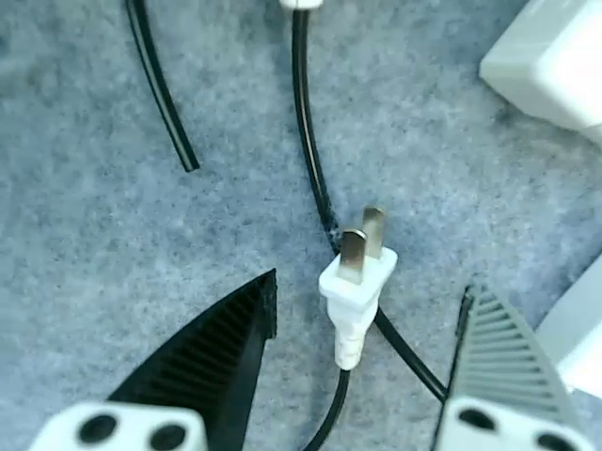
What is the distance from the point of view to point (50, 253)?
13.0 centimetres

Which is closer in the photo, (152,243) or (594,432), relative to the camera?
(152,243)

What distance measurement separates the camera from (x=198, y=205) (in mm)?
123

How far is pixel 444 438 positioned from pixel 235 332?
0.05 m

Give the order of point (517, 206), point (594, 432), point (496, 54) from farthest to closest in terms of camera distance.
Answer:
point (594, 432) > point (517, 206) > point (496, 54)

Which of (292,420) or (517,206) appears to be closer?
(517,206)

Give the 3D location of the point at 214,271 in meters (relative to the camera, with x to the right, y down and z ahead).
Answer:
(-0.027, 0.014, 0.132)

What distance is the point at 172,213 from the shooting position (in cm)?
12.5

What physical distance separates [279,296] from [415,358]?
1.82 inches

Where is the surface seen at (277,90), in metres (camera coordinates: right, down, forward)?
(-0.006, -0.035, 0.111)

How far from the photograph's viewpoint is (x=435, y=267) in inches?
5.12

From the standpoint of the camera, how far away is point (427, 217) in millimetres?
124

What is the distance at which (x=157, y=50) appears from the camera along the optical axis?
0.353 feet

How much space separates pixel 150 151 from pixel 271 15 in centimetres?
4.8

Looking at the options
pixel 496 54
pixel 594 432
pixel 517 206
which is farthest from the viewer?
pixel 594 432

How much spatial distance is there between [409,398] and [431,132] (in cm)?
9.3

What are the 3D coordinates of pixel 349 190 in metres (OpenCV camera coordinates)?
(0.014, -0.010, 0.121)

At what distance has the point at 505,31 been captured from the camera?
105mm

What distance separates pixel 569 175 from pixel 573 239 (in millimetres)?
20

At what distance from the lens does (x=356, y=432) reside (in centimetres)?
15.7

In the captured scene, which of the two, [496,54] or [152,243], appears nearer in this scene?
[496,54]

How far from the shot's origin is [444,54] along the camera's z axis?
0.353ft

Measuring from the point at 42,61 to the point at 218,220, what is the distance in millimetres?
61
